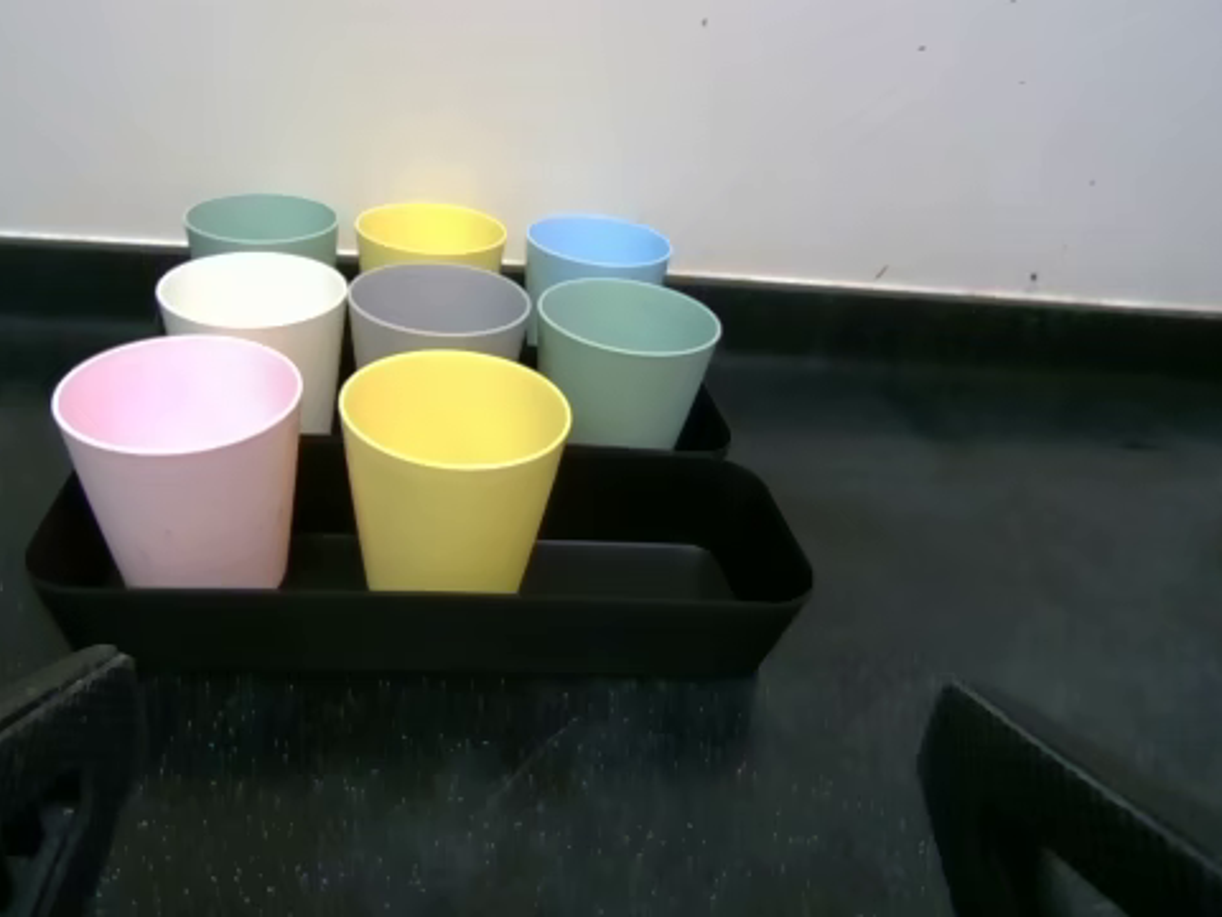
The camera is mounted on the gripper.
Q: For someone standing opposite the camera and facing it, is the yellow cup at 451,416 to their left or right of the pink cup at 176,408?
A: left
Q: If a robot wrongly reported which side of the yellow cup at 451,416 the pink cup at 176,408 is on, what did it report, right or left?
A: right
